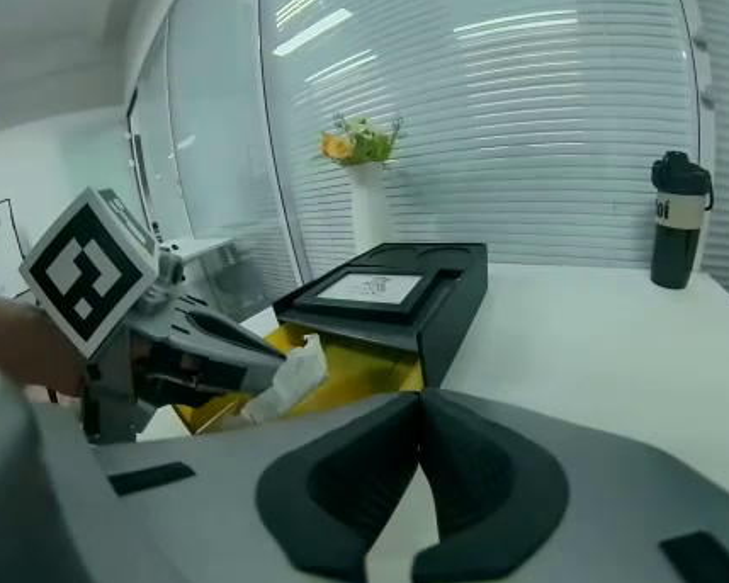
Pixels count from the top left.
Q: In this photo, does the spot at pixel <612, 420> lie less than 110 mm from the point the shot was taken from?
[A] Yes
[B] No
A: B
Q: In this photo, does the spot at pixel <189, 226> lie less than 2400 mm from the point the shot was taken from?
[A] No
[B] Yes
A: B
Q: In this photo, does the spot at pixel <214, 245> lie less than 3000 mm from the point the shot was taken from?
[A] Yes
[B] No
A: A
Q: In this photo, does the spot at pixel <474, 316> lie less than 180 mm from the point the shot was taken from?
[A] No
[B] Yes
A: A
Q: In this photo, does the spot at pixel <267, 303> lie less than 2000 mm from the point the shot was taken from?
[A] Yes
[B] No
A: A
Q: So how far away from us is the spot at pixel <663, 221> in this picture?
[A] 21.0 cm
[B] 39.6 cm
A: A
